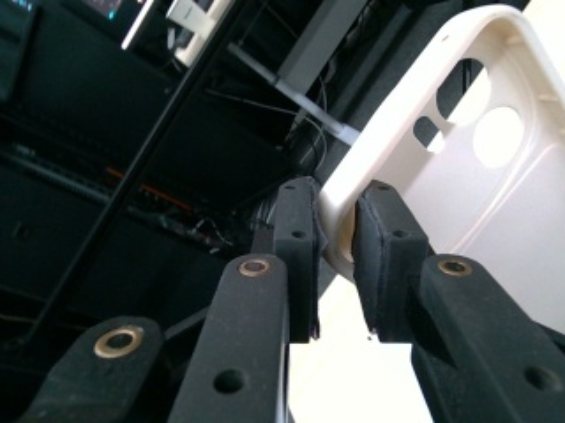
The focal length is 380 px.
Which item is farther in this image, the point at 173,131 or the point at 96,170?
the point at 96,170

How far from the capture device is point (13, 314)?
1.11m

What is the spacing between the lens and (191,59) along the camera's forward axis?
3.545 feet

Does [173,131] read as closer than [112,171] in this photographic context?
Yes

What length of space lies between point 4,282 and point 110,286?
26.9cm

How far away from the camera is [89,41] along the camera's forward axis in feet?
4.11

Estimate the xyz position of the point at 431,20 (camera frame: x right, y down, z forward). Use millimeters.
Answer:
(595, -764, 1479)

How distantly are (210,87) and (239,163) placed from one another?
0.33 meters

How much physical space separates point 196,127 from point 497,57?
1.47m

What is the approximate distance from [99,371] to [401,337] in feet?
0.20

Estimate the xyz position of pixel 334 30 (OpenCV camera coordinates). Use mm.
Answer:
(204, -701, 1469)

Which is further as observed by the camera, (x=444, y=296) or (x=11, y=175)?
(x=11, y=175)

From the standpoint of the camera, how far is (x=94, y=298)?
1232mm

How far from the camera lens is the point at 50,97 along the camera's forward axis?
139.5 cm

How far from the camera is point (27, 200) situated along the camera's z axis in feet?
3.75

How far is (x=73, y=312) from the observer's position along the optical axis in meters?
1.20

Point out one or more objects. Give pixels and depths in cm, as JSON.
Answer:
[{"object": "cream phone case", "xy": [504, 196], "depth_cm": 13.9}]

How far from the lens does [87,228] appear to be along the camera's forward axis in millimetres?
1219
